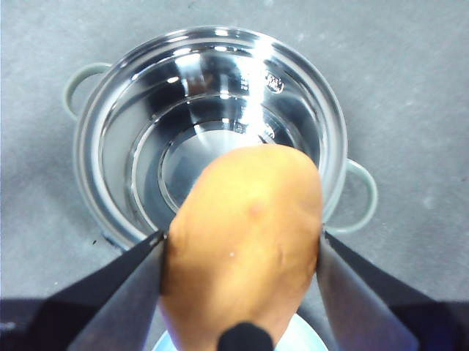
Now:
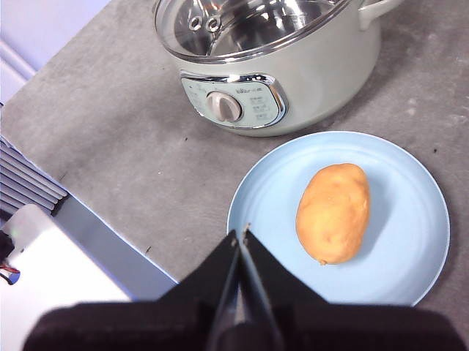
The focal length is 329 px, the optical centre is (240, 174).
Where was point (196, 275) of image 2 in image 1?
on the gripper
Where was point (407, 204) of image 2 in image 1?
out of view
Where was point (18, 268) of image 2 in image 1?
out of view
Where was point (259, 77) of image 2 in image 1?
hidden
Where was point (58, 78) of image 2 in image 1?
out of view
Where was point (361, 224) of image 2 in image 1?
out of view
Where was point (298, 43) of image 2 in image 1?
hidden
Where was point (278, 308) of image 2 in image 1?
on the gripper
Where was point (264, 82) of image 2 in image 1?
hidden
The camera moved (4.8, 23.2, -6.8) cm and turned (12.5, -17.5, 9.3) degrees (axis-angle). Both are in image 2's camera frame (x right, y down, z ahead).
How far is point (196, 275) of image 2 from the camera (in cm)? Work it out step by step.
In image 1: it moves with the camera, so can't triangulate
Depth by eye ~ 9.2 cm
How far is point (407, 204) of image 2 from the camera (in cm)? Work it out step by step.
In image 1: out of view, so can't triangulate
Depth by eye ~ 31.2 cm
